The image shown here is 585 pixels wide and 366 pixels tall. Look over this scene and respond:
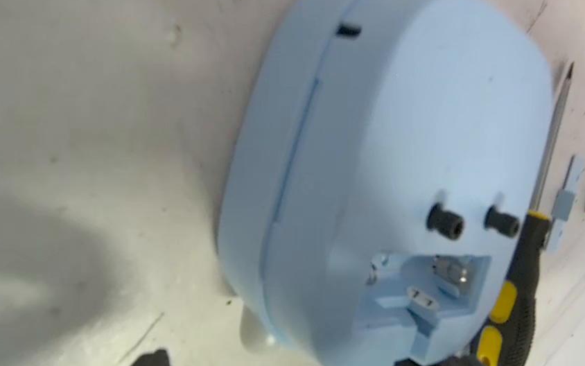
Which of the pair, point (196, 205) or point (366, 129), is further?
point (196, 205)

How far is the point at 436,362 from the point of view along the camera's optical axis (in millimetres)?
141

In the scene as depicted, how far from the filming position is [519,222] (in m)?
0.132

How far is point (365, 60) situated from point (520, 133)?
0.199ft

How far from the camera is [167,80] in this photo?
0.332 ft

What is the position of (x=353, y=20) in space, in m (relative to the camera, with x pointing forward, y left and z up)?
(0.096, -0.013, 0.033)

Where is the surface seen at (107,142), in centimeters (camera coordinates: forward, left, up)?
(9.8, 3.8, 0.8)

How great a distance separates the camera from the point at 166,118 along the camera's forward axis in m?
0.104

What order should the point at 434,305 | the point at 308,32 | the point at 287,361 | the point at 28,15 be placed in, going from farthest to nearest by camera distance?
the point at 287,361, the point at 434,305, the point at 308,32, the point at 28,15

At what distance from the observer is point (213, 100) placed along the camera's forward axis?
0.360ft

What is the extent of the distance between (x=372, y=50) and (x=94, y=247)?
7.0 centimetres

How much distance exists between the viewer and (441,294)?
0.130m

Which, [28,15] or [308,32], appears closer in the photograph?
[28,15]

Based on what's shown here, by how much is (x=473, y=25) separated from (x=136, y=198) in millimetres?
83

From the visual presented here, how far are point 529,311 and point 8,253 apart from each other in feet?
0.717

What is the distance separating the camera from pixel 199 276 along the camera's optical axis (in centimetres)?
12.4

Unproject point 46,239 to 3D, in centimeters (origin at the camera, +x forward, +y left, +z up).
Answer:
(9.7, 4.9, -1.0)

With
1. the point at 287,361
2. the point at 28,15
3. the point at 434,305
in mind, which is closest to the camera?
the point at 28,15

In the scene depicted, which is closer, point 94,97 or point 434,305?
point 94,97

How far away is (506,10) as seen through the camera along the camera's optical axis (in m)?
0.180

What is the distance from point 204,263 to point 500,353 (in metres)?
0.169

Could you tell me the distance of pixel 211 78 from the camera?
0.353 feet

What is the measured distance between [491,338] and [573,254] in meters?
0.142
